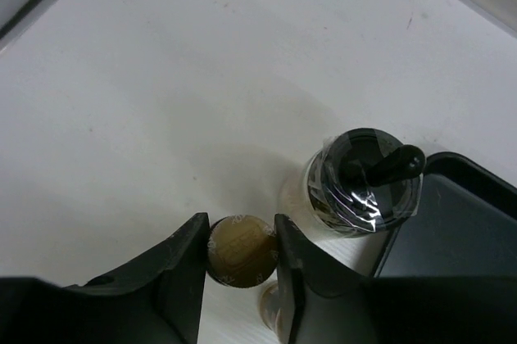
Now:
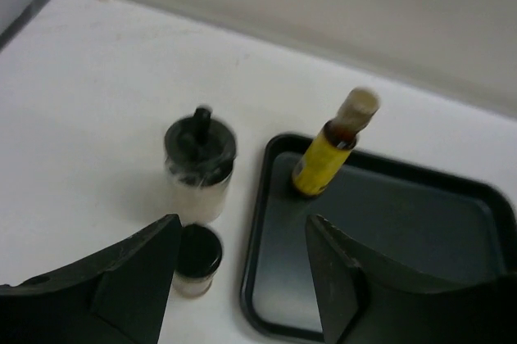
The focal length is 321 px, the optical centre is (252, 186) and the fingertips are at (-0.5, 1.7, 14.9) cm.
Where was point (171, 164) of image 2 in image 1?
[318, 187]
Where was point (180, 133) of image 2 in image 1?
[348, 155]
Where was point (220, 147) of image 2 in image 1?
[400, 194]
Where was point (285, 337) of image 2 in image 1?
out of view
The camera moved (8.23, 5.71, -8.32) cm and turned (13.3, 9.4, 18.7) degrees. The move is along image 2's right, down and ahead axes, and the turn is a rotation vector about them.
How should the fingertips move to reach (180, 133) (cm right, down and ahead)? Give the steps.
Same point in image 1: (348, 155)
Lens distortion: small
Corrected for the turn = (348, 155) rotated by (-13.3, -9.4, -18.7) degrees = (291, 209)
Disparity in x = 291 - 180 = 111 px
Pixels from centre = 291 - 252 = 39 px
Depth = (focal length * move right - pixels from centre * move ahead) / disparity = (321 * 8.23 - 39 * (-8.32)) / 111 = (2641.83 - (-324.48)) / 111 = 2966.31 / 111 = 26.7 cm
Right of the camera = (x - centre x) * depth / focal length = (180 - 252) * 26.7 / 321 = -6.0 cm
Down from the camera = (y - centre y) * depth / focal length = (133 - 186) * 26.7 / 321 = -4.4 cm
Offset = (right, down, depth) - fingertips = (-6.0, -4.4, 26.7) - (-0.5, 1.7, 14.9) = (-5.5, -6.1, 11.8) cm
Between the fingers? no
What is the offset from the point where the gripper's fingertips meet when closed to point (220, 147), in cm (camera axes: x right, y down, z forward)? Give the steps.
Same point in image 1: (400, 194)
Lens distortion: small
Corrected for the turn = (400, 194) rotated by (-13.3, -9.4, -18.7) degrees = (349, 228)
Disparity in x = 349 - 220 = 129 px
Pixels from centre = 349 - 252 = 97 px
Depth = (focal length * move right - pixels from centre * move ahead) / disparity = (321 * 8.23 - 97 * (-8.32)) / 129 = (2641.83 - (-807.04)) / 129 = 3448.87 / 129 = 26.7 cm
Right of the camera = (x - centre x) * depth / focal length = (220 - 252) * 26.7 / 321 = -2.7 cm
Down from the camera = (y - centre y) * depth / focal length = (147 - 186) * 26.7 / 321 = -3.2 cm
Offset = (right, down, depth) - fingertips = (-2.7, -3.2, 26.7) - (-0.5, 1.7, 14.9) = (-2.2, -4.9, 11.8) cm
Between the fingers? no
